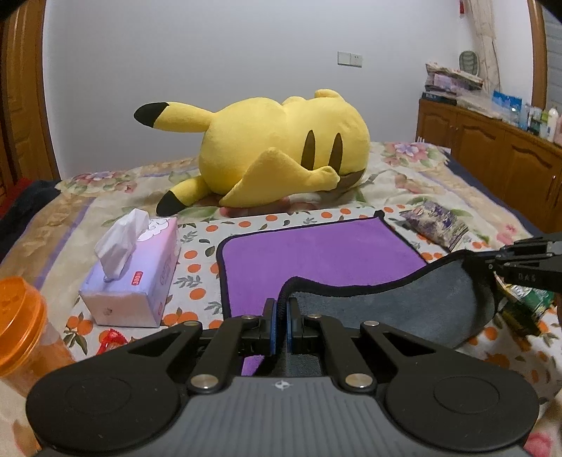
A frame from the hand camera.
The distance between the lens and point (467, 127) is one hundred twenty centimetres.
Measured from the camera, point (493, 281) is twenty-three centimetres away.
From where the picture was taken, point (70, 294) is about twenty-nine centimetres away.
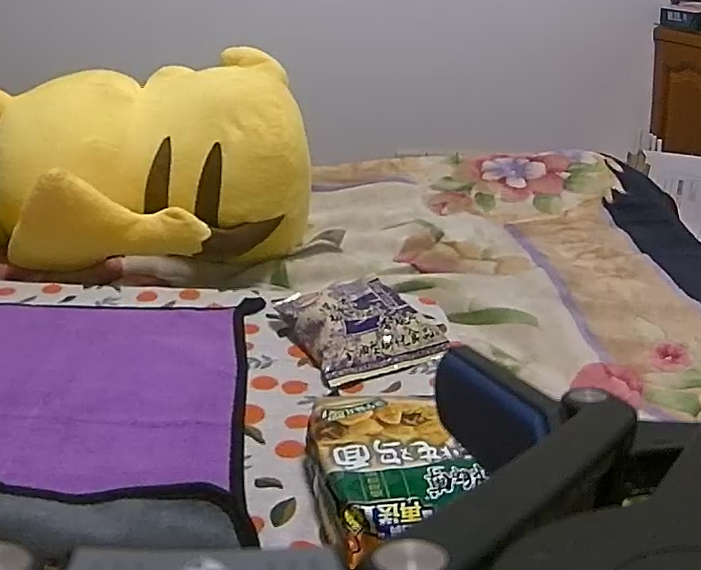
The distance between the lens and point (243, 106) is seventy-six centimetres.
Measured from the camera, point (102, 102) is seventy-six centimetres away.
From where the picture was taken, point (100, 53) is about one hundred seventy-three centimetres away.
